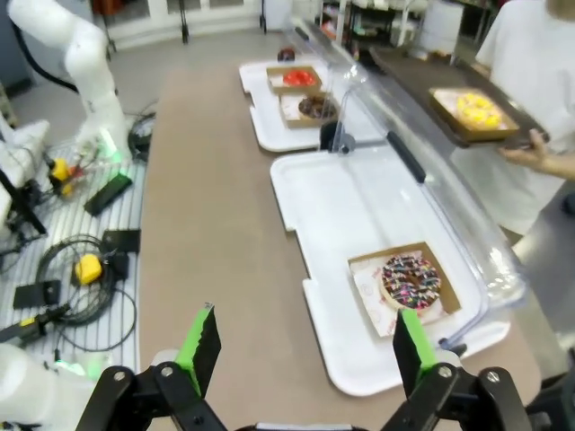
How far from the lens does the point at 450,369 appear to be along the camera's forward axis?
8.9 cm

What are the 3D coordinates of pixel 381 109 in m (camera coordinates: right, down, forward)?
(0.142, -0.174, 0.463)

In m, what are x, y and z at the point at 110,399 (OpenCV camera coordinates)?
(-0.053, 0.052, 0.077)

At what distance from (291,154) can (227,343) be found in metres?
0.386

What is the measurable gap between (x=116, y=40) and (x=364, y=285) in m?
4.564

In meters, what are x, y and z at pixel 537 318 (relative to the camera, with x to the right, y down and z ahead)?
(1.387, 0.530, 1.376)

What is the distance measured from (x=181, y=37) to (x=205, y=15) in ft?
1.429

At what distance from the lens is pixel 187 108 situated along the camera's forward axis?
0.821 meters

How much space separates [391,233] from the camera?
21.70 inches

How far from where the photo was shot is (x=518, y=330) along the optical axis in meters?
0.428

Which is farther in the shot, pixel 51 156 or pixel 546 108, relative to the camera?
pixel 51 156

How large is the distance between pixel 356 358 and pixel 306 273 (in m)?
0.156

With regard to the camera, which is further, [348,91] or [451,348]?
[348,91]

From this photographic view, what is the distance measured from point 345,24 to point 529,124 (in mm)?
2894

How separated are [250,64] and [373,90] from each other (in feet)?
1.880

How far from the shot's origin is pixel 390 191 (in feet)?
2.019

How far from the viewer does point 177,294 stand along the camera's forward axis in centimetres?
47.5

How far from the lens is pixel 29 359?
1.035 ft

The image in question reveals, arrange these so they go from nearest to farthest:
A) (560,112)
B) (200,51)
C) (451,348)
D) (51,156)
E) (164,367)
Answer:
(164,367) < (451,348) < (560,112) < (51,156) < (200,51)

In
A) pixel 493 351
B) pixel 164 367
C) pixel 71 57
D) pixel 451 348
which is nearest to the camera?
pixel 164 367

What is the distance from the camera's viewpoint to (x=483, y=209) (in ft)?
1.192

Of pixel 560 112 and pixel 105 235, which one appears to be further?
pixel 105 235

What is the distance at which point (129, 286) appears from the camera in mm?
637
